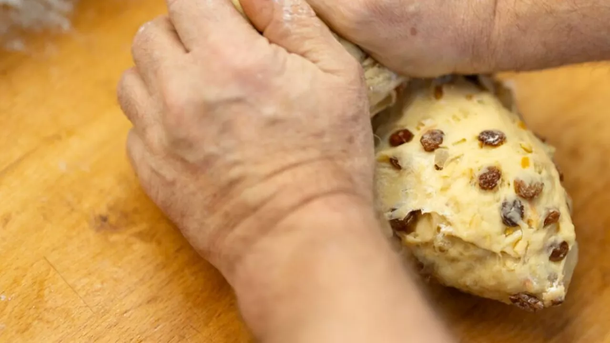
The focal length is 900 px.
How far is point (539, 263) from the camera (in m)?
0.37
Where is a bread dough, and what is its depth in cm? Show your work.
Position in the image: (475, 191)
Endpoints: (405, 87), (550, 305)
Size in pixels = sqrt((550 - 405)^2 + (305 - 87)^2) = 262 px
Real size: about 10.9 cm
Distance = focal length * real size / size in pixels = 900 * 10.9 / 262 = 37.4 cm
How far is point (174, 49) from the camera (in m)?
0.36
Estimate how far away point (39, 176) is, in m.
0.41
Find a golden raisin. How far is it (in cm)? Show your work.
Position in the image: (526, 302)
Endpoints: (510, 297), (543, 306)
Size in pixels = sqrt((543 - 510)^2 + (306 - 297)^2) = 34 px
Real size: about 1.4 cm
Distance = focal length * real size / size in pixels = 900 * 1.4 / 34 = 37.1 cm
